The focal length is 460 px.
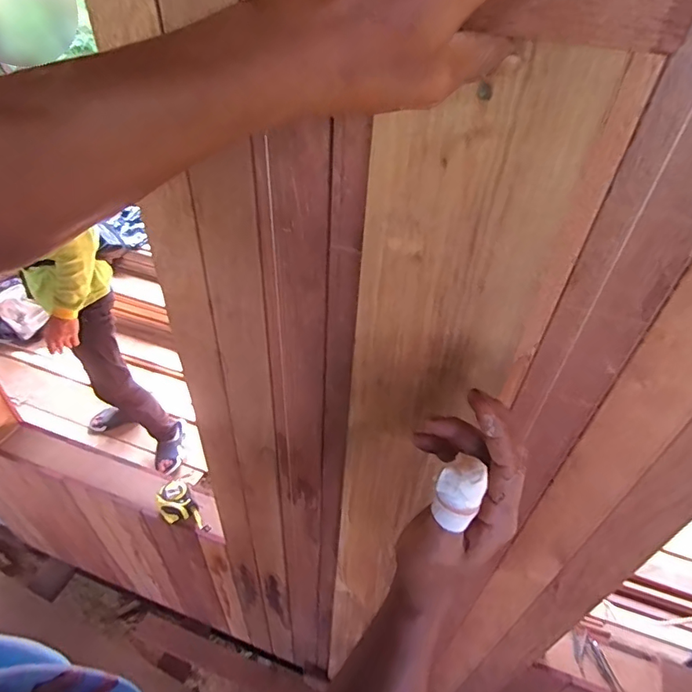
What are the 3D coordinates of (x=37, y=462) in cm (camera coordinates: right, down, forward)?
(-69.0, 26.0, 102.6)

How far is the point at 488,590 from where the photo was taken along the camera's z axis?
2.172 feet

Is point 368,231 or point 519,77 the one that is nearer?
point 519,77

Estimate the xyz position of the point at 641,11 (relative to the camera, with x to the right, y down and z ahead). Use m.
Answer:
(0.132, -0.150, 0.206)

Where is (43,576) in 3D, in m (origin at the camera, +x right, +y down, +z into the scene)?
(-0.924, 0.705, 1.402)

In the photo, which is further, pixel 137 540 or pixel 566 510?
pixel 137 540

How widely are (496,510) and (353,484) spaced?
0.993 feet

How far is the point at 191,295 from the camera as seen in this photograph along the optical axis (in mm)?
491

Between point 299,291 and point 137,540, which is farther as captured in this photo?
point 137,540

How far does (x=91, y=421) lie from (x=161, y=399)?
1.269 feet

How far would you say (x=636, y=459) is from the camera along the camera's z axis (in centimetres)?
41.9

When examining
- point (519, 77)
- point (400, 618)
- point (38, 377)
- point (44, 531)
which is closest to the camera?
point (519, 77)

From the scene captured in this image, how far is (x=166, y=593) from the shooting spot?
50.59 inches

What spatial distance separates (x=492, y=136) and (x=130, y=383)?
1561 mm

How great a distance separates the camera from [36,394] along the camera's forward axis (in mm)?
1954

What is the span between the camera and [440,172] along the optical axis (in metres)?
0.308

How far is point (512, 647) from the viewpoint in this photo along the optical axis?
745 mm

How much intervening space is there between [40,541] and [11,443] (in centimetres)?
50.2

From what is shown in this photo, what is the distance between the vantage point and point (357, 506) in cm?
61.1

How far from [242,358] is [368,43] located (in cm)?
39.1

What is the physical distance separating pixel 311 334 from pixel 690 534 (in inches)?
90.42

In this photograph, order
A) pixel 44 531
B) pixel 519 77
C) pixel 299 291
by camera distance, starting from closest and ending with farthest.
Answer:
1. pixel 519 77
2. pixel 299 291
3. pixel 44 531

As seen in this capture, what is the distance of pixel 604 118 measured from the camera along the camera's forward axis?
265 millimetres
